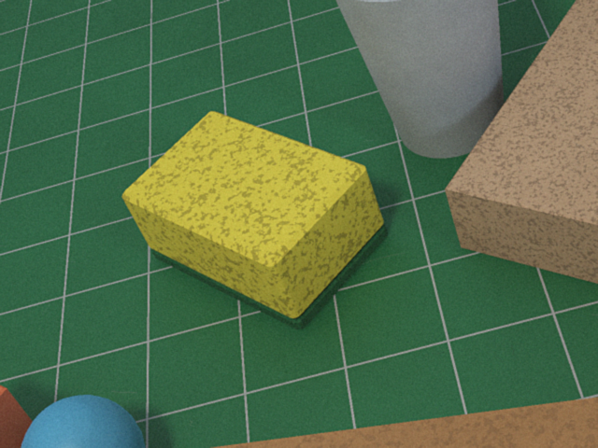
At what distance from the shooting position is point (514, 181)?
0.408m

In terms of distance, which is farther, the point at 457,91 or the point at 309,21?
the point at 309,21

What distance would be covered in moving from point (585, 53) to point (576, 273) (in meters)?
0.094

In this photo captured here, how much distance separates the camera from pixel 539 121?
1.397ft

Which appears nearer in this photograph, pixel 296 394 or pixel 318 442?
pixel 318 442

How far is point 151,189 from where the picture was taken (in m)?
0.455

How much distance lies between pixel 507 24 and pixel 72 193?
8.63 inches

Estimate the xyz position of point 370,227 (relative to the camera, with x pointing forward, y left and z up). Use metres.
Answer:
(0.443, -0.028, -0.001)

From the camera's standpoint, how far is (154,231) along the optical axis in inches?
18.14

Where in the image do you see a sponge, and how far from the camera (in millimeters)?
[258, 217], 425 millimeters

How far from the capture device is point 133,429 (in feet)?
1.266

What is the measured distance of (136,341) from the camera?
1.489ft

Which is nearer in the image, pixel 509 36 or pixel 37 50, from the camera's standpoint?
pixel 509 36

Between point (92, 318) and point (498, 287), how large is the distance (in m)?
0.169

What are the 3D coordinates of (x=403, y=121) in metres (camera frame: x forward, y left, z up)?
(0.469, -0.043, 0.042)

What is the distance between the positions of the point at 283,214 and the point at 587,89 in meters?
0.125

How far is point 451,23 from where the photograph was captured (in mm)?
422

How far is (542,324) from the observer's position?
402 millimetres
